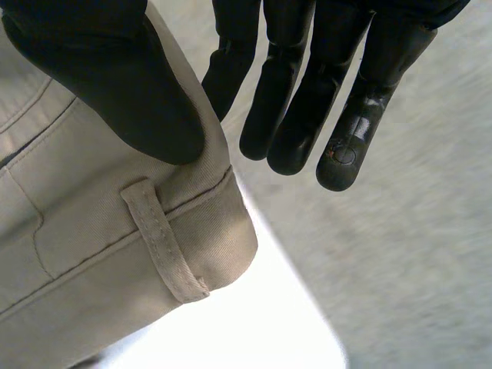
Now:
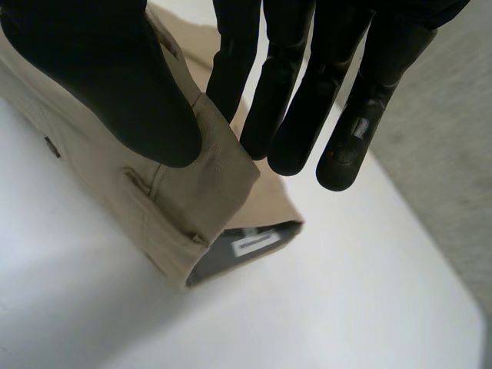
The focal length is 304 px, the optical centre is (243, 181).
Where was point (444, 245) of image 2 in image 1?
[315, 291]
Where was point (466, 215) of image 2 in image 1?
[332, 264]
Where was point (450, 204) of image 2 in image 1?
[319, 253]
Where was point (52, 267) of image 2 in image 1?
out of view
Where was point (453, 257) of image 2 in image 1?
[323, 302]
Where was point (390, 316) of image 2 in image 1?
out of view
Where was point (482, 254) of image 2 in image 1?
[344, 299]
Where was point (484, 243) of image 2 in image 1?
[346, 289]
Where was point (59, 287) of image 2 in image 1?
out of view
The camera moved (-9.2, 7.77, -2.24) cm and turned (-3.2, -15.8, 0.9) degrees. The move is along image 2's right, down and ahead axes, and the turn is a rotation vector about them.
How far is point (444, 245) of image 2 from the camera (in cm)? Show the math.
In image 1: (315, 291)
Lens distortion: small
Corrected for the turn = (315, 291) rotated by (3.2, 15.8, -0.9) degrees = (412, 281)
Disparity in y = 281 - 245 = 36 px
Pixels from centre = 281 - 181 = 100 px
Depth = (focal length · move down - pixels from centre · move ahead) / disparity = (304 · 7.77 - 100 · (-2.24)) / 36 = (2362.08 - (-224)) / 36 = 2586.08 / 36 = 71.8 cm
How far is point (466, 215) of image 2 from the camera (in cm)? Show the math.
In image 1: (332, 264)
Lens distortion: small
Corrected for the turn = (332, 264) rotated by (3.2, 15.8, -0.9) degrees = (433, 253)
Disparity in y = 253 - 215 = 38 px
Pixels from centre = 253 - 181 = 72 px
Depth = (focal length · move down - pixels from centre · move ahead) / disparity = (304 · 7.77 - 72 · (-2.24)) / 38 = (2362.08 - (-161.28)) / 38 = 2523.36 / 38 = 66.4 cm
